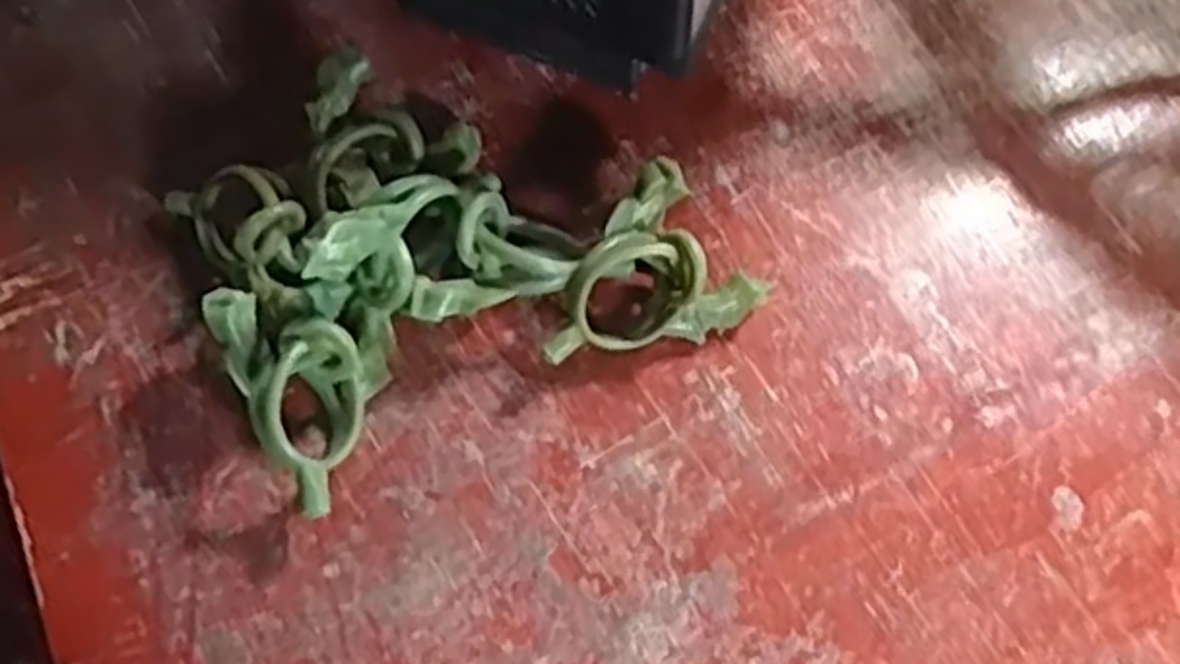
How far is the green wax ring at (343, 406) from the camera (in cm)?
21.8
